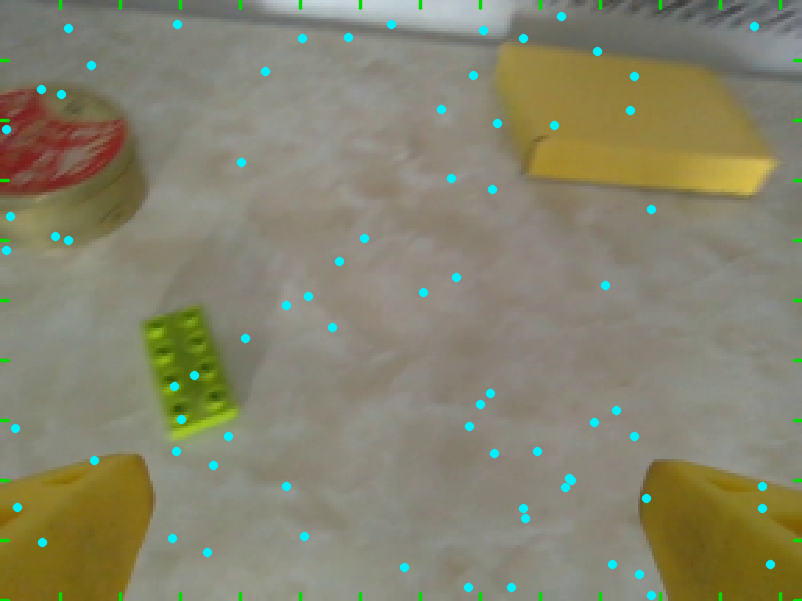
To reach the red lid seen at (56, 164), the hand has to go left.
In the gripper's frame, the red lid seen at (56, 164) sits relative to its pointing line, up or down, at 2.5 centimeters up.
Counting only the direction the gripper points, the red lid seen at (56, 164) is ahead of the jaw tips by 19.5 centimeters.
